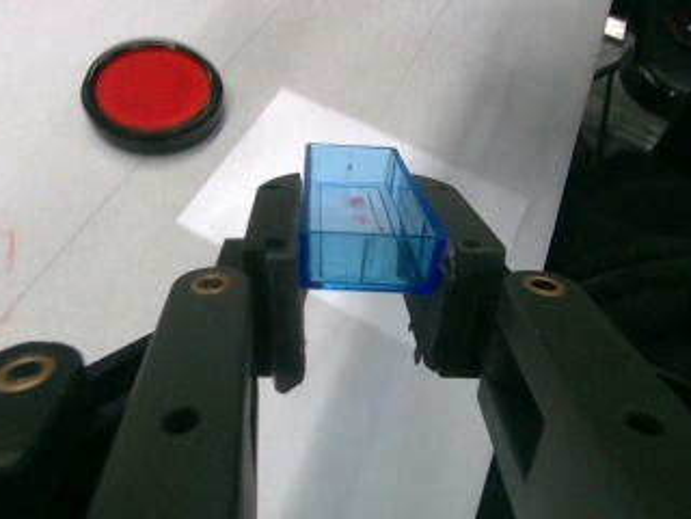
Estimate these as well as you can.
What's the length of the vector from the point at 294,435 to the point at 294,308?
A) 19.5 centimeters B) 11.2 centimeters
B)
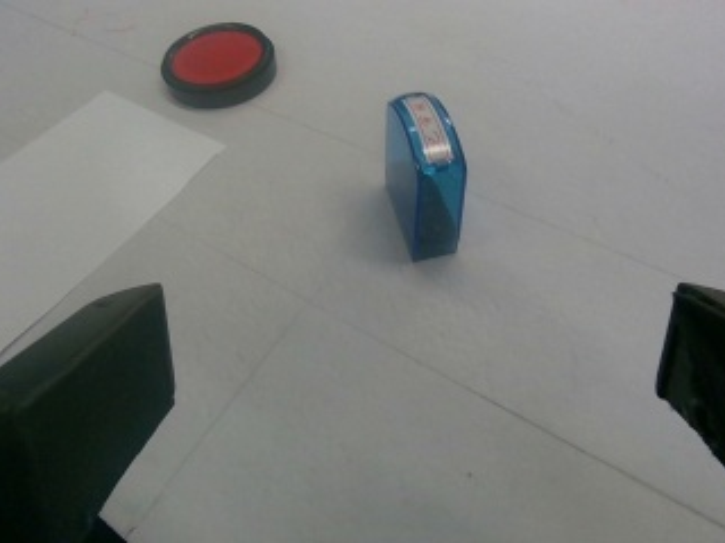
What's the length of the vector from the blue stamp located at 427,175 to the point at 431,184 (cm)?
0.5 centimeters.
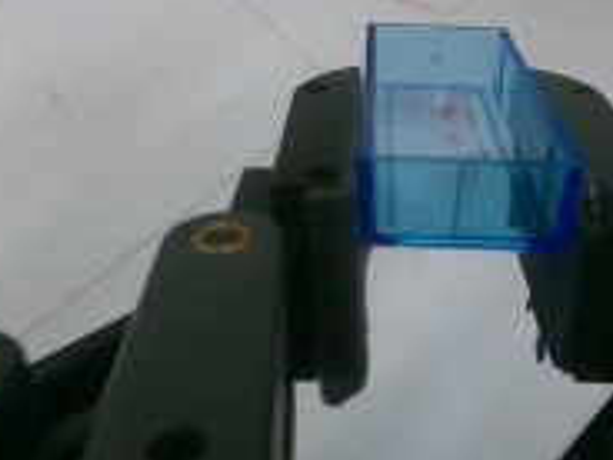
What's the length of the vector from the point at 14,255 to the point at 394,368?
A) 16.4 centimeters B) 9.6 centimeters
B)
